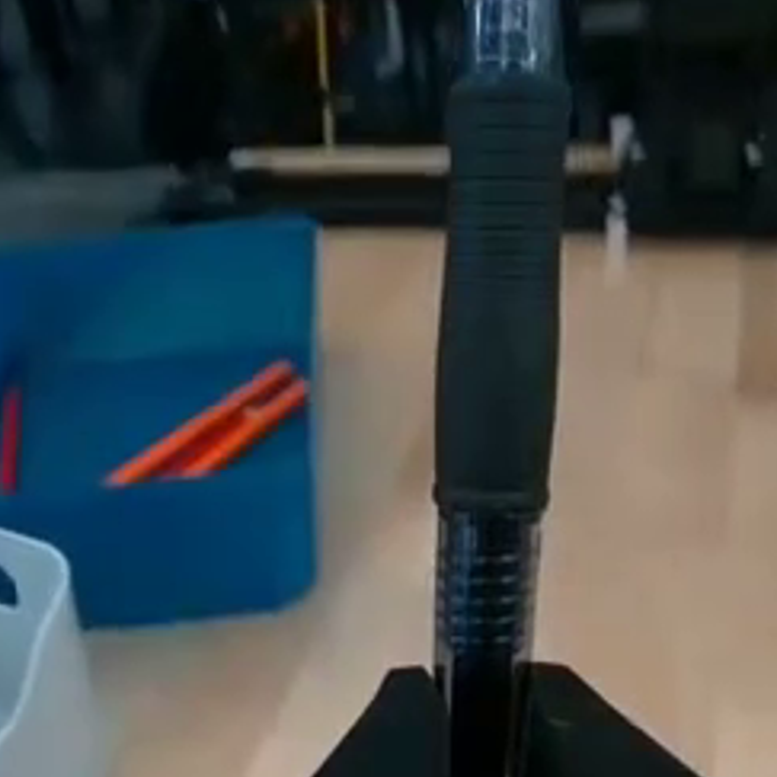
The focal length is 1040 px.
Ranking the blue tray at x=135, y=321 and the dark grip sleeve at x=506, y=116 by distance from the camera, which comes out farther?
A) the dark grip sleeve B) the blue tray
B
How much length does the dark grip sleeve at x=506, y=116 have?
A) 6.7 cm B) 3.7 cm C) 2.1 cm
B
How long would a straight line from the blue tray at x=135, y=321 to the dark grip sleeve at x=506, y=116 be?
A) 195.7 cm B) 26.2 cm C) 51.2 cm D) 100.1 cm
C
